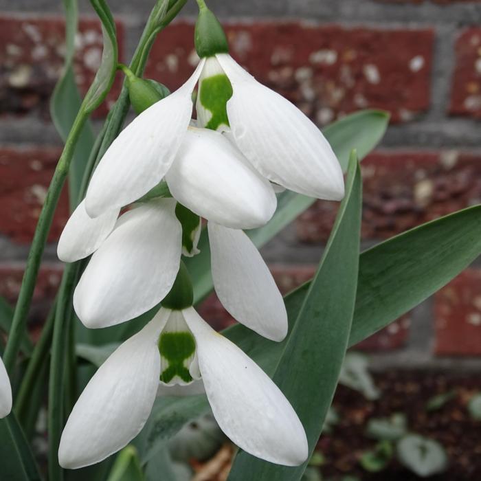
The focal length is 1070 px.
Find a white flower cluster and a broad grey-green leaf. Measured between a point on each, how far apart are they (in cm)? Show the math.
White flower cluster: at (154, 246), depth: about 19.0 cm
Broad grey-green leaf: at (319, 335), depth: about 23.5 cm
Difference in the image plane: about 3.8 cm
Depth difference = 23.5 - 19.0 = 4.5 cm
Straight-line distance = sqrt(difference in the image plane^2 + depth difference^2) = sqrt(3.8^2 + 4.5^2) = 5.9 cm
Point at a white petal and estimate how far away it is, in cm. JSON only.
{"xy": [247, 399], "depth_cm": 19.3}
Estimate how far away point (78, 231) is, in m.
0.19
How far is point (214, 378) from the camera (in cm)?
19.6
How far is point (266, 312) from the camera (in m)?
0.20
